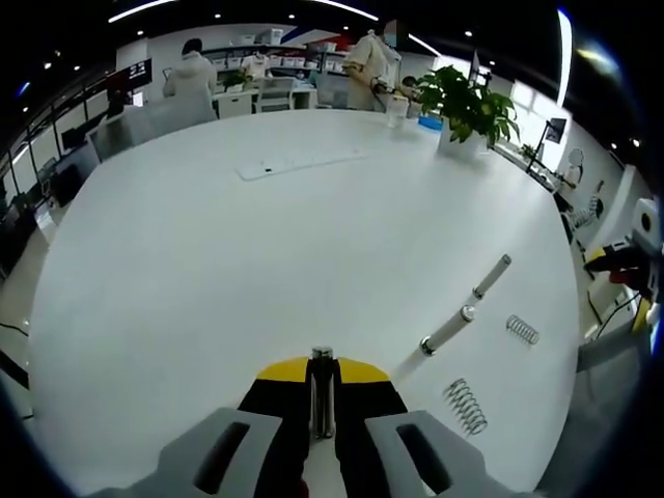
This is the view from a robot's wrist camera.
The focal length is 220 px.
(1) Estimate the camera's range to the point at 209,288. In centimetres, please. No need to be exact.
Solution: 18 centimetres
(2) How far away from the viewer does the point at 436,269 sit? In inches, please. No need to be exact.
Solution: 9 inches
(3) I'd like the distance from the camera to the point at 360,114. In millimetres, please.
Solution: 895 millimetres
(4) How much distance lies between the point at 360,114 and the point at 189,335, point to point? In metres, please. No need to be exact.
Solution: 1.11 metres
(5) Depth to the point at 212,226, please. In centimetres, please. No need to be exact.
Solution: 23 centimetres
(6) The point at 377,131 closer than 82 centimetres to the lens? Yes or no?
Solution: yes
